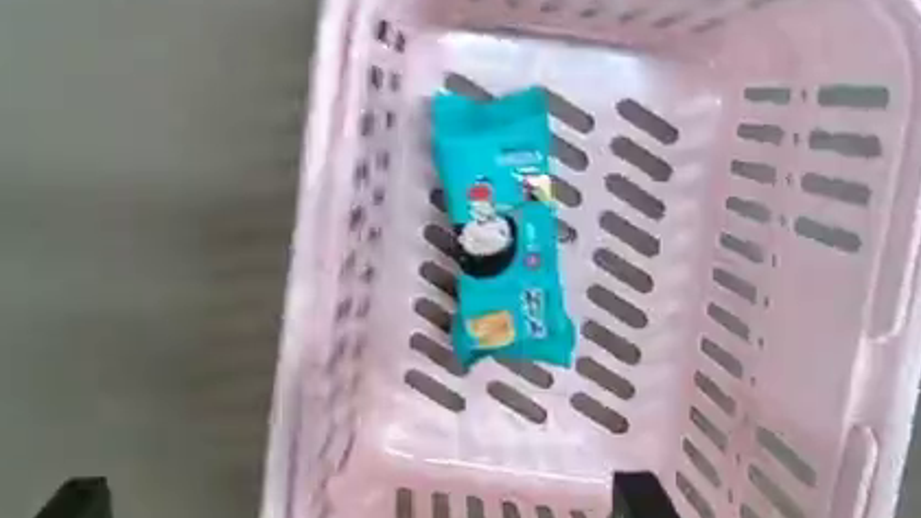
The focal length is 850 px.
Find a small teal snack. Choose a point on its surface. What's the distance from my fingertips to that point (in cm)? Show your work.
Where the fingertips would meet: at (370, 479), depth ≈ 15.6 cm
Small teal snack: at (488, 145), depth ≈ 37.6 cm
Forward = object depth − fingertip depth = 37.6 − 15.6 = 22.0 cm
Right of the fingertips ≈ 4.1 cm
Down from the fingertips ≈ -7.1 cm
Distance = √(forward² + right² + down²) = √(22.0² + 4.1² + (-7.1)²) = 23.5 cm
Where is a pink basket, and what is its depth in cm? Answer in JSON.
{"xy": [760, 81], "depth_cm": 36.6}
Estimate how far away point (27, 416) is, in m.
0.421
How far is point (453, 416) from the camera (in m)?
0.421
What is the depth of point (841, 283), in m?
0.291
